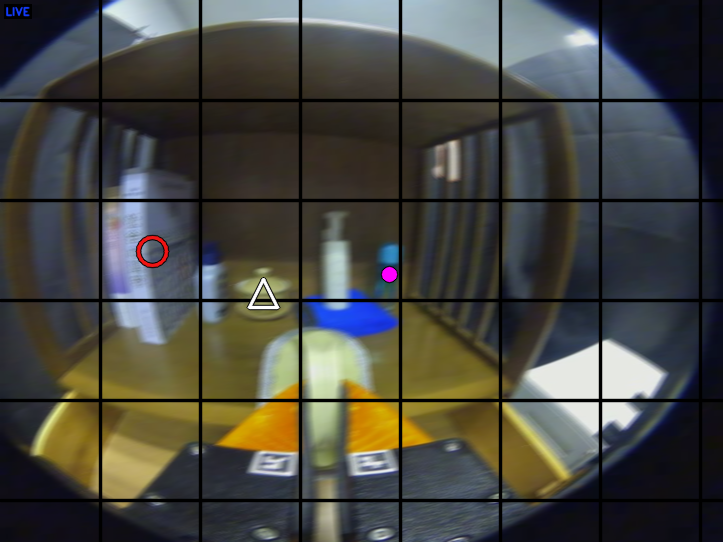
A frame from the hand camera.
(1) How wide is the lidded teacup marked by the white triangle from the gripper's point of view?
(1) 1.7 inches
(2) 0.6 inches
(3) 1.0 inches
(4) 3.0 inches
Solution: 4
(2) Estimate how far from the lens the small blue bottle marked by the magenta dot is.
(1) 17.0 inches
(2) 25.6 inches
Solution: 1
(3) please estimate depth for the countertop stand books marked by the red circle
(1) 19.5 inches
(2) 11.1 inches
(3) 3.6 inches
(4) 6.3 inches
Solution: 2
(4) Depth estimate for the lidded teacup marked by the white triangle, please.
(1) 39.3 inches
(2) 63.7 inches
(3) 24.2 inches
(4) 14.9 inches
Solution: 4
